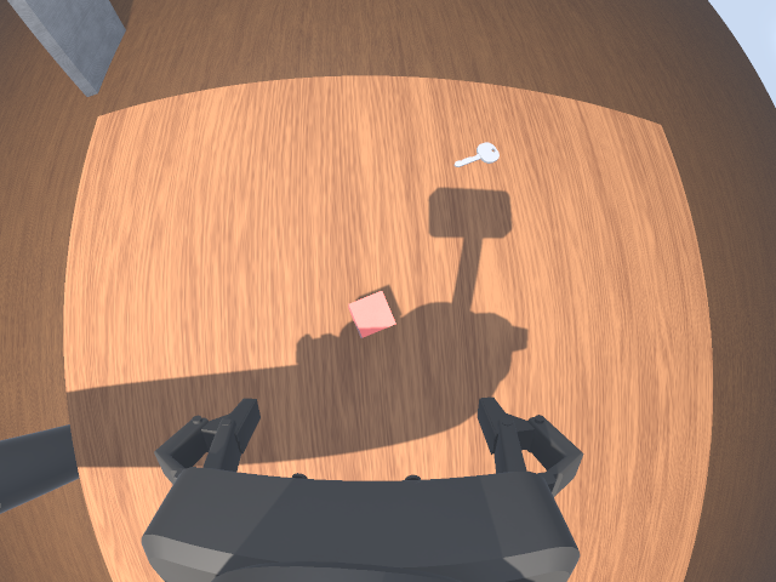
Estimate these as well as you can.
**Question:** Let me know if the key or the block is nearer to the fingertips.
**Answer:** The block

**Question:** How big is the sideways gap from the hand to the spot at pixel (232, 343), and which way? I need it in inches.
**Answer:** Left: 4.4 inches

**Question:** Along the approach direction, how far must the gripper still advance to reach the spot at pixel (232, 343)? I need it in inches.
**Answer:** 4.0 inches

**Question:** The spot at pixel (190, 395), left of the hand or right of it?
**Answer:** Left

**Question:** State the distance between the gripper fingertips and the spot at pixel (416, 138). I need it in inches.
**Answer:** 9.8 inches

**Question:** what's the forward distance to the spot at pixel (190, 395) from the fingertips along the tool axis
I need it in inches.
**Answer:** 3.1 inches

